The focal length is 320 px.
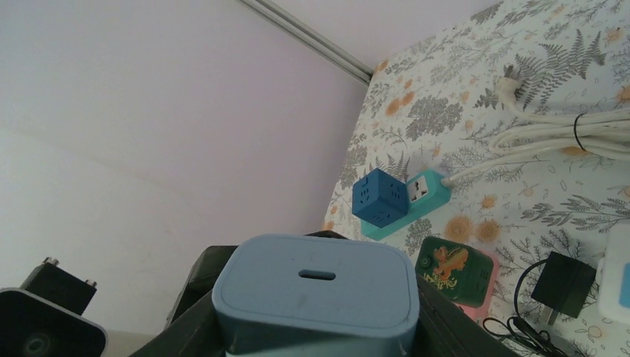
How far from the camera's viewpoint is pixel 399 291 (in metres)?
0.063

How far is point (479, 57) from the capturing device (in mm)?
508

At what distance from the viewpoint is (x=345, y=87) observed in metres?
0.822

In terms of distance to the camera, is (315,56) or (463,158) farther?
(315,56)

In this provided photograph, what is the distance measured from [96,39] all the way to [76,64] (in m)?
0.059

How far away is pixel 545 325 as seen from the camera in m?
0.304

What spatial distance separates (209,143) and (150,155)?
11.5cm

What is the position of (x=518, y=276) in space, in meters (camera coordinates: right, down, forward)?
(0.218, 0.102, 0.341)

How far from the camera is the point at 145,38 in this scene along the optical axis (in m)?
0.612

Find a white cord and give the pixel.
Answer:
(565, 137)

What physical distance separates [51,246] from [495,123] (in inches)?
29.02

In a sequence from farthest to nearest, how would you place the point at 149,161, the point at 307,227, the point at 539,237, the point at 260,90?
1. the point at 307,227
2. the point at 260,90
3. the point at 149,161
4. the point at 539,237

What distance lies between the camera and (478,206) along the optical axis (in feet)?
1.350

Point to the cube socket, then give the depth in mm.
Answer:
(379, 197), 447 mm

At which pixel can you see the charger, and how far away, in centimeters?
[316, 297], 6.1 centimeters

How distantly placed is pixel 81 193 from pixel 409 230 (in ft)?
1.875

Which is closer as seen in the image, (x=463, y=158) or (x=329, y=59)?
(x=463, y=158)

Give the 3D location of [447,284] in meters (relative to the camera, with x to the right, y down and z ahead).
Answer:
(0.128, 0.101, 0.311)

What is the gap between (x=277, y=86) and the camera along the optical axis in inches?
28.97

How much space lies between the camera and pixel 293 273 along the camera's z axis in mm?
66
